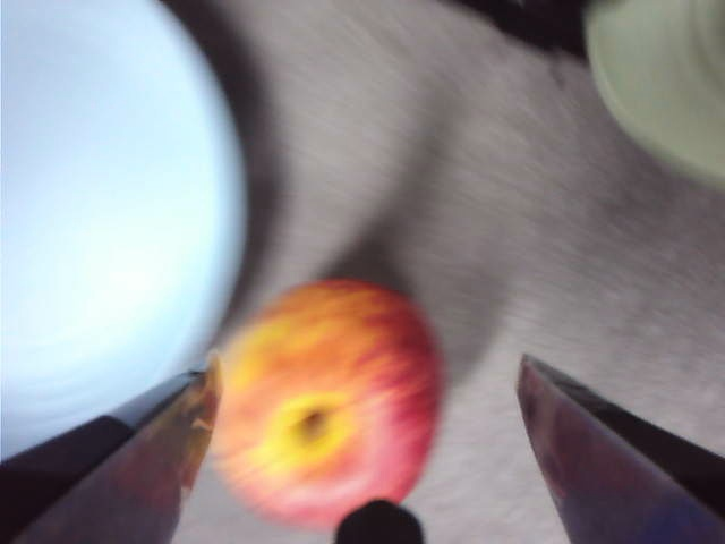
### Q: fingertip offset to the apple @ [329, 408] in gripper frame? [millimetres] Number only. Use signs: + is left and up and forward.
(+12, -15, +4)

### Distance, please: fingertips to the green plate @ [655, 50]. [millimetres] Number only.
120

